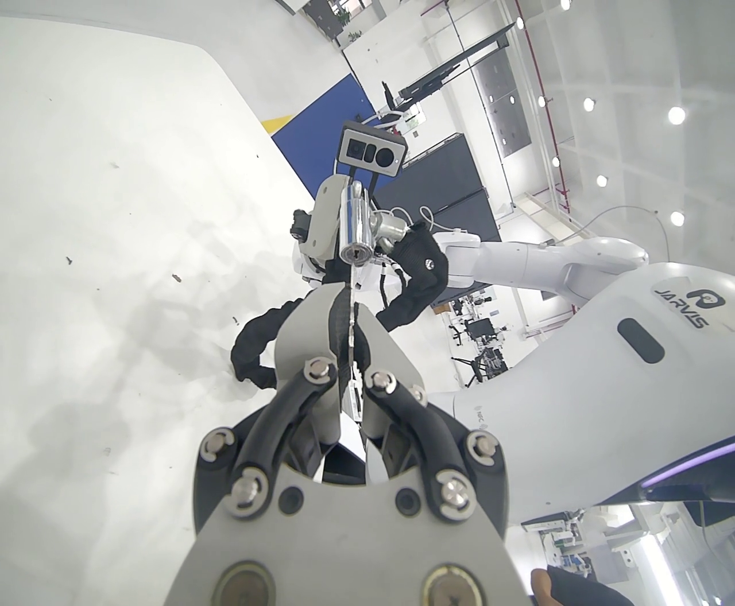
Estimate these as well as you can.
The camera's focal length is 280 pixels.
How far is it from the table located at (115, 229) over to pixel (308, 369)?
28 cm
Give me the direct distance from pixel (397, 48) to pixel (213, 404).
729 cm
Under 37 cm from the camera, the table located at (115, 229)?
yes
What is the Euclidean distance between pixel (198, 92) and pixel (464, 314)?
563 cm
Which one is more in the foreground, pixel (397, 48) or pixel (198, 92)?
pixel (198, 92)
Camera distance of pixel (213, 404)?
27 cm
